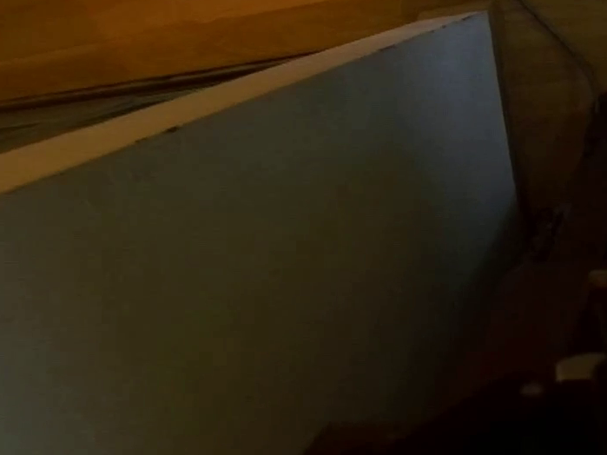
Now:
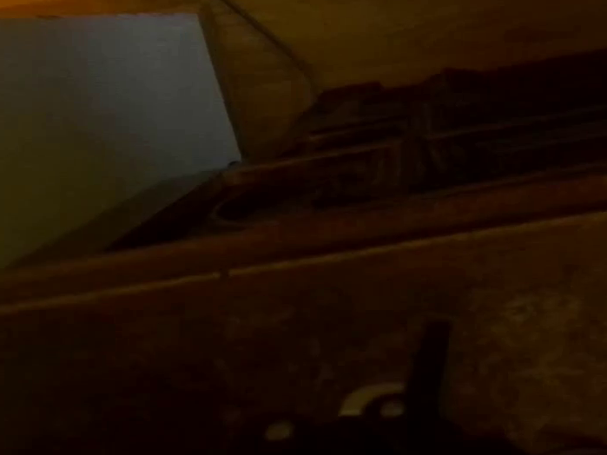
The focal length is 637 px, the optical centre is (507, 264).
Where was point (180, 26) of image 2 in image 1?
[474, 29]
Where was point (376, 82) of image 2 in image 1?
out of view
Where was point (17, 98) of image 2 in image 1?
[363, 141]
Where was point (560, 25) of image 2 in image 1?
out of view
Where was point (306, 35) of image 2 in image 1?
[593, 33]
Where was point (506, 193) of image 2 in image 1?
out of view
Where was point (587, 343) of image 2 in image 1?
out of view
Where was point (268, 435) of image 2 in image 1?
on the gripper
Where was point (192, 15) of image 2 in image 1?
[483, 14]
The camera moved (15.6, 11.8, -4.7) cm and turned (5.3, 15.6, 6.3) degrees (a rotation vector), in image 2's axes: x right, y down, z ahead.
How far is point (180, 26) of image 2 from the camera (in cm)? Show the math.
Match in image 1: (474, 29)
Lens distortion: small
With the camera's turn undone = (474, 29) rotated by (-5.3, -15.6, -6.3) degrees = (273, 98)
Parallax in x = 273 - 180 = 93 px
Pixels from centre = 273 - 507 = -234 px
Depth = (focal length × move right - pixels from centre × move ahead) / parallax = (637 × 15.6 - (-234) × (-4.7)) / 93 = (9937.2 - 1099.8) / 93 = 8837.4 / 93 = 95.0 cm
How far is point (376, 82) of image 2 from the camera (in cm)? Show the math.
Match in image 1: out of view, so can't triangulate
Estimated depth ≈ 107.7 cm
